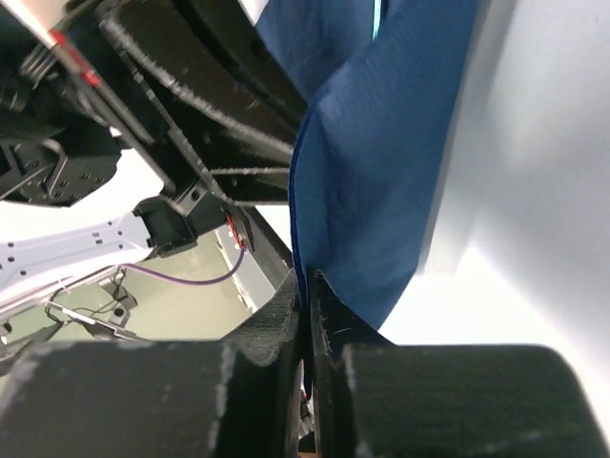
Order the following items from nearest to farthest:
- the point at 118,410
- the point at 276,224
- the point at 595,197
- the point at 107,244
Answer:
the point at 118,410 → the point at 595,197 → the point at 276,224 → the point at 107,244

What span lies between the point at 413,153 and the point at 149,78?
0.107 meters

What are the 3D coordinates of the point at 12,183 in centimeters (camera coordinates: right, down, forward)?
(-18.9, -3.1, 23.4)

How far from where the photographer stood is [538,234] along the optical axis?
11.7cm

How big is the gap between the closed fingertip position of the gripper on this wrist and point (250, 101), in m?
0.074

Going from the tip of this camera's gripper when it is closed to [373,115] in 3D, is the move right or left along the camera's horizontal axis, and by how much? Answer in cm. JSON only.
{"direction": "right", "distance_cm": 2.2}

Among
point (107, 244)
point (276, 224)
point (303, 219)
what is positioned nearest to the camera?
point (303, 219)

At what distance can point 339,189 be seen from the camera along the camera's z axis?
133mm

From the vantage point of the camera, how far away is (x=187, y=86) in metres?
0.141

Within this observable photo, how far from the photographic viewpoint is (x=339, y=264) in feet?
0.486

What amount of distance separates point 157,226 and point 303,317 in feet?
1.599

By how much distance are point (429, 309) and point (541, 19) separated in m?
0.143

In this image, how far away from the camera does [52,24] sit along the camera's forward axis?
4.97 inches

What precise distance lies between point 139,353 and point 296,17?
19.0 centimetres

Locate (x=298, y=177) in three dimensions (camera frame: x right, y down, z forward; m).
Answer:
(-0.003, -0.017, 0.119)

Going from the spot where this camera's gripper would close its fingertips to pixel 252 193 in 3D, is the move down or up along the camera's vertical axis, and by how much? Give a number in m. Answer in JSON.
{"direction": "up", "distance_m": 0.037}

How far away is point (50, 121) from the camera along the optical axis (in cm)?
21.5

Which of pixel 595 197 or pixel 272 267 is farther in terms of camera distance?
pixel 272 267

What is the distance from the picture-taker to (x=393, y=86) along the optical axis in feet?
0.373

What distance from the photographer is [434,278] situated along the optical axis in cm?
18.0

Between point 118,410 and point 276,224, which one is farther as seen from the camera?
point 276,224

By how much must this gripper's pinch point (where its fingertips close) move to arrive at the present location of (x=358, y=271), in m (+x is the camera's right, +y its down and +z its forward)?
(0.022, 0.000, 0.009)

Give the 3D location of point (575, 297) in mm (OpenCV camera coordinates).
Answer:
(83, 20, 115)

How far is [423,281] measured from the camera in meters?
0.190

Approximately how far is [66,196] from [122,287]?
855 millimetres

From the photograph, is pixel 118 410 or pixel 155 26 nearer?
pixel 118 410
